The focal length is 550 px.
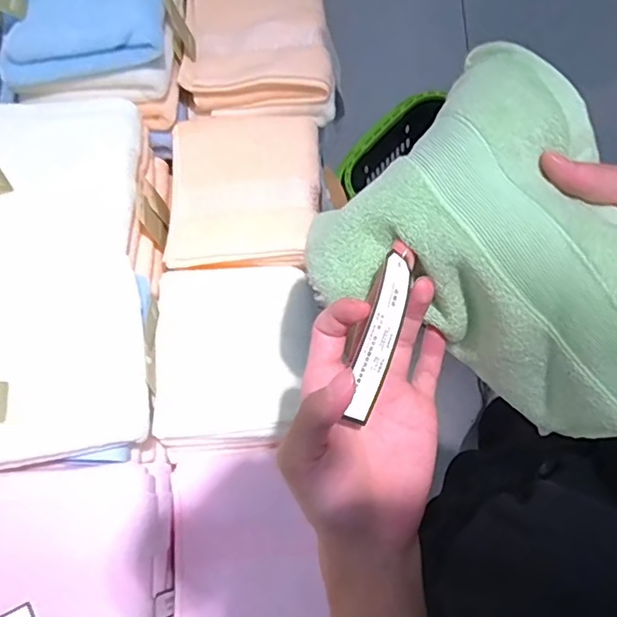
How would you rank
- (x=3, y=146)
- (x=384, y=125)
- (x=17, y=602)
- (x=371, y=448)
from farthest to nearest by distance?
(x=384, y=125)
(x=3, y=146)
(x=17, y=602)
(x=371, y=448)

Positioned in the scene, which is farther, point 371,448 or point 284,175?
point 284,175

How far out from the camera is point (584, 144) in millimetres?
318

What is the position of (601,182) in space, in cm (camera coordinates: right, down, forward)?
(16.6, -7.0, 30.7)

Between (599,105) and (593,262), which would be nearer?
(593,262)

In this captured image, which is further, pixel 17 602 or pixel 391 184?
pixel 17 602

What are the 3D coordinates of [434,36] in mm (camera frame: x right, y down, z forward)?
(463, -969, 2066)

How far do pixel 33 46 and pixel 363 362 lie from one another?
1.719 feet

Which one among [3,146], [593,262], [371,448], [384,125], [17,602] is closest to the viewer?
[593,262]

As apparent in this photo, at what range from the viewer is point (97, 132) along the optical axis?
60.4cm

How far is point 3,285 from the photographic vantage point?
552mm

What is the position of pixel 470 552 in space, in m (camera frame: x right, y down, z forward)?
(0.116, 0.175, 0.368)

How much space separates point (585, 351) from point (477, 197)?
0.331 ft

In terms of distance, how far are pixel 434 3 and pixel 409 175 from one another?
2.00 metres

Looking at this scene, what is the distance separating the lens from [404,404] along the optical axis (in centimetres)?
32.8

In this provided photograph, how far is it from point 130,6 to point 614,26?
1.78 meters

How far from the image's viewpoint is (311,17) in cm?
72.2

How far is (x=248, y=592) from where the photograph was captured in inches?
19.76

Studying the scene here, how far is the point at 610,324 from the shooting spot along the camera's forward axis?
269mm

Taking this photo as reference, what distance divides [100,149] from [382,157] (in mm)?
962

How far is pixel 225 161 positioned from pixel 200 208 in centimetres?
6.4

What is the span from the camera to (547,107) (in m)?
0.31

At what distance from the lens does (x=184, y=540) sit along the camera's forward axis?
0.54m
